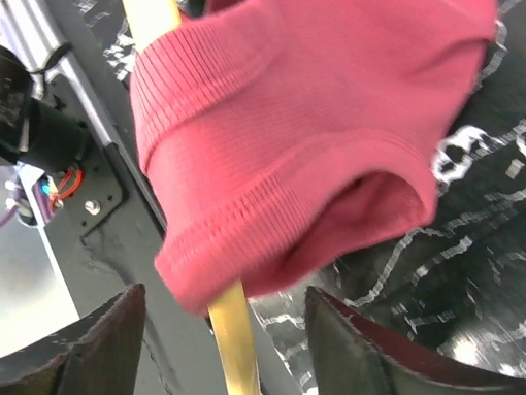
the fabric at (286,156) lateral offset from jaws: Right 0.018 m.
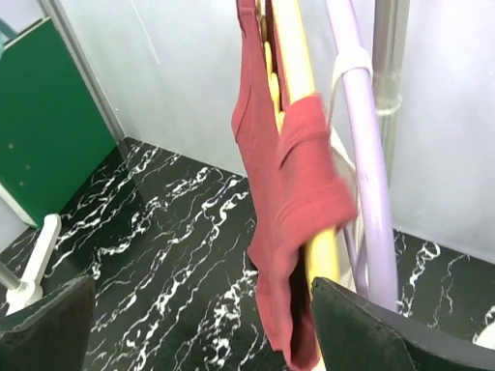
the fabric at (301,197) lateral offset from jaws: Right 0.043 m.
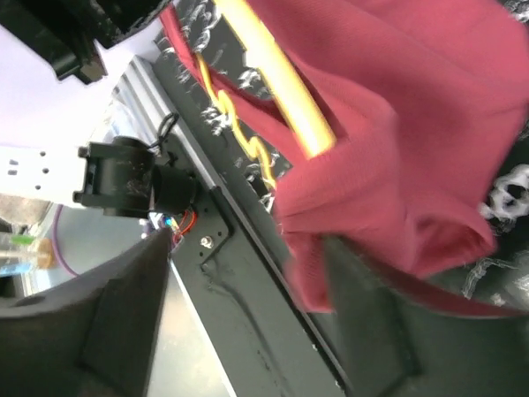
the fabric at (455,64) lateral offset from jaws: Right 0.147 m.
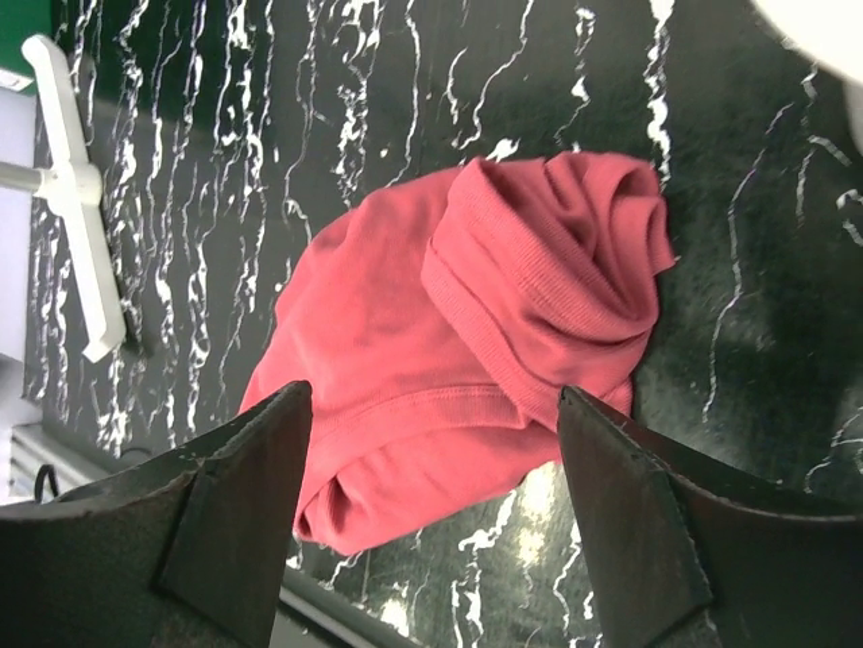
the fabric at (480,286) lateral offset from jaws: Right 0.021 m.
